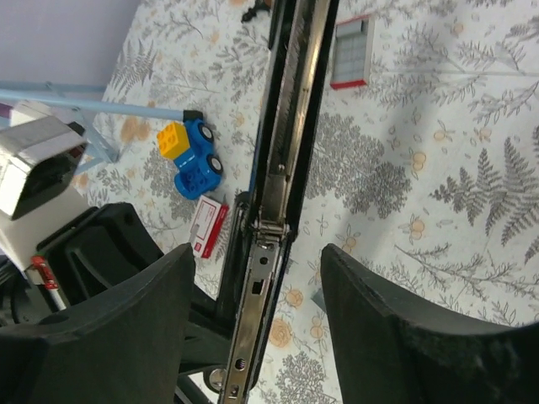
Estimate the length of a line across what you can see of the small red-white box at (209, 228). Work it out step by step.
Physical size ≈ 3.4 cm
Edge pixels: (193, 223), (219, 232)
Size in the image = sqrt((219 - 193)^2 + (232 - 223)^2) = 28 px
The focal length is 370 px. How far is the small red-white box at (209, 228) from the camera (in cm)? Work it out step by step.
Depth = focal length * physical size / size in the image = 370 * 3.4 / 28 = 44.9 cm
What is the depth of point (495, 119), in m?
0.29
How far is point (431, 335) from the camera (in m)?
0.05
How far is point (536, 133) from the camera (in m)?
0.27
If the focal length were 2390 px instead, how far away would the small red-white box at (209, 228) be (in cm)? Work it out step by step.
Depth = focal length * physical size / size in the image = 2390 * 3.4 / 28 = 290.2 cm
